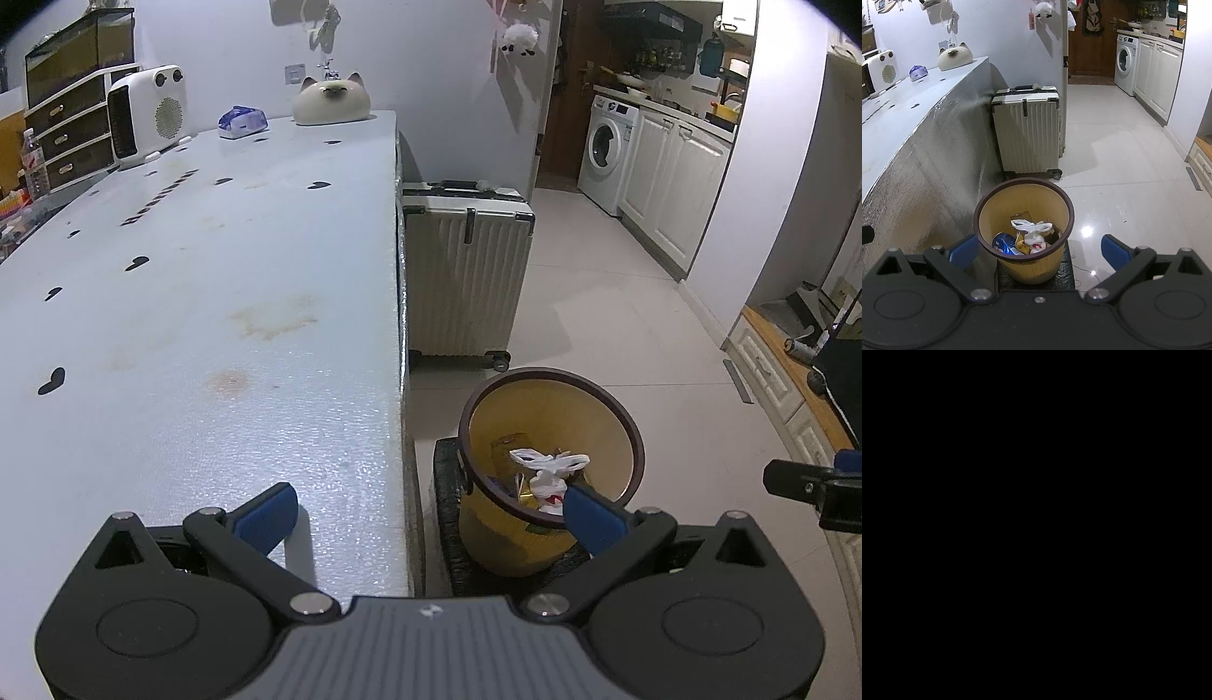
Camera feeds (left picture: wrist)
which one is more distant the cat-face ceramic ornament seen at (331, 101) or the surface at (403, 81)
Of the cat-face ceramic ornament seen at (331, 101) and the surface at (403, 81), the more distant from the viewpoint is the surface at (403, 81).
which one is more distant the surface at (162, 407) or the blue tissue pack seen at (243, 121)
Of the surface at (162, 407) and the blue tissue pack seen at (243, 121), the more distant from the viewpoint is the blue tissue pack seen at (243, 121).
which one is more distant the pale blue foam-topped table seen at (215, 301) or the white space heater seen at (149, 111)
Of the pale blue foam-topped table seen at (215, 301) and the white space heater seen at (149, 111), the more distant from the viewpoint is the white space heater.
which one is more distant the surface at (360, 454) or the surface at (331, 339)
Of the surface at (360, 454) and the surface at (331, 339), the more distant from the viewpoint is the surface at (331, 339).
